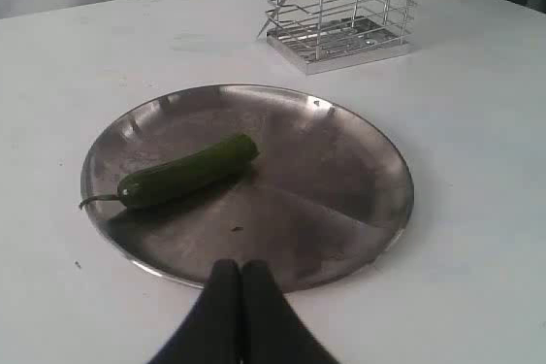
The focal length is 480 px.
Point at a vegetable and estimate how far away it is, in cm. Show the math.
Position in the image: (188, 173)
Edge pixels: (115, 201), (256, 148)
Size in pixels = sqrt((256 - 115)^2 + (201 - 148)^2) = 151 px
Actual size ≈ 11.9 cm
Depth = focal length * actual size / size in pixels = 480 * 11.9 / 151 = 37.8 cm
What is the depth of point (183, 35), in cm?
64.0
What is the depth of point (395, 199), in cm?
36.8
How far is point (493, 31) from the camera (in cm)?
69.9
